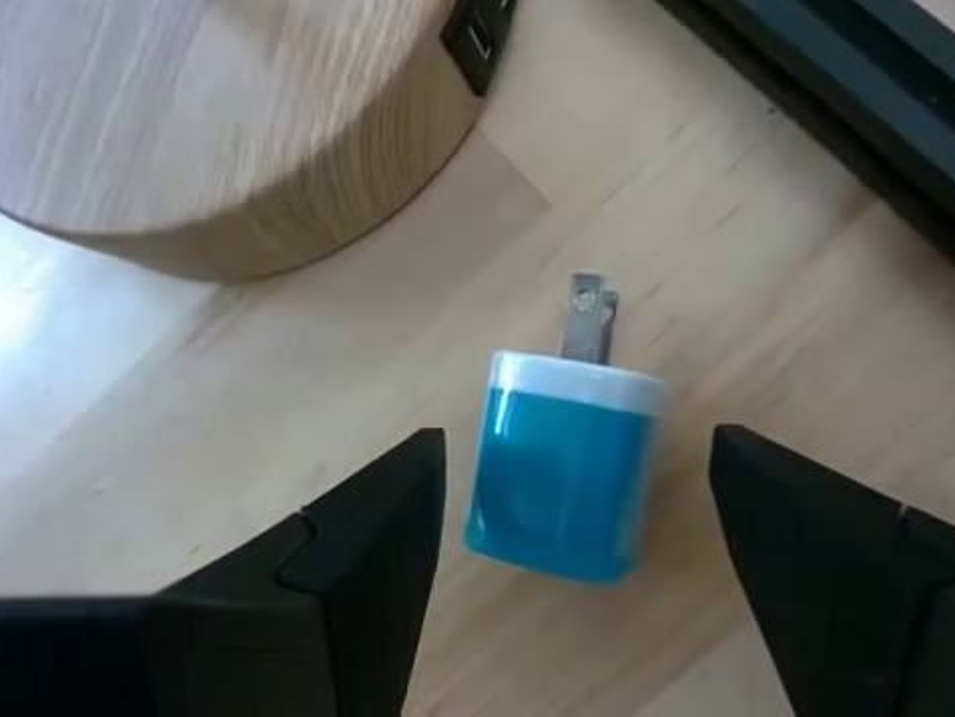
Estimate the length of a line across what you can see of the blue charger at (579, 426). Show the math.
Real size: about 2.8 cm
Edge pixels: (485, 410), (650, 438)
Size in pixels = sqrt((650 - 485)^2 + (438 - 410)^2) = 167 px
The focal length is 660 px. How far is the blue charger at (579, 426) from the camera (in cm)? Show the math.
Depth = focal length * real size / size in pixels = 660 * 2.8 / 167 = 11.1 cm
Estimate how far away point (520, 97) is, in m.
0.15
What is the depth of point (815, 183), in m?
0.13
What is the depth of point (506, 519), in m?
0.11
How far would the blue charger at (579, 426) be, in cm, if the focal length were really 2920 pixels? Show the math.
Depth = focal length * real size / size in pixels = 2920 * 2.8 / 167 = 49.0 cm
